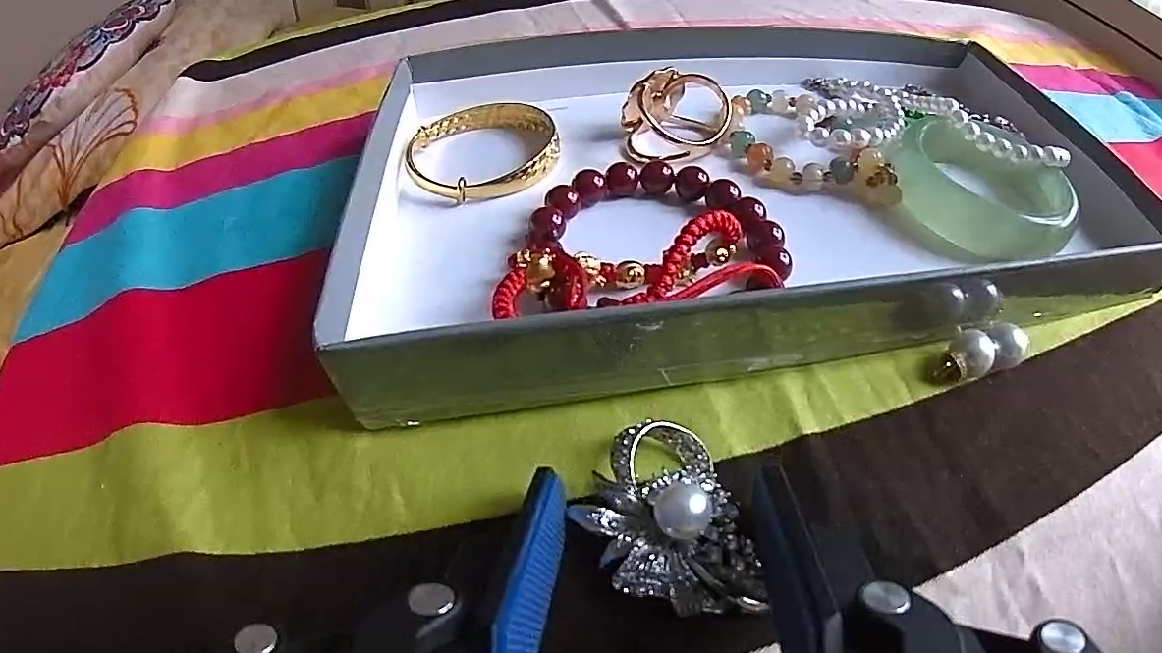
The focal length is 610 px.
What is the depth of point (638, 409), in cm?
14.6
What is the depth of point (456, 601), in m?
0.075
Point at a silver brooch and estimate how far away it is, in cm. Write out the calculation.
Pixel: (675, 543)
Edge pixels: (604, 567), (732, 500)
Size in the image = √((732 − 604)² + (567 − 500)²) = 144 px
Real size ≈ 3.0 cm
Distance from the camera = focal length × real size ÷ size in the image = 610 × 3.0 ÷ 144 = 12.7 cm
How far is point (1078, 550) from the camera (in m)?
0.119
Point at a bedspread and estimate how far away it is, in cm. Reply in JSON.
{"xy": [168, 481], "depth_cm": 12.0}
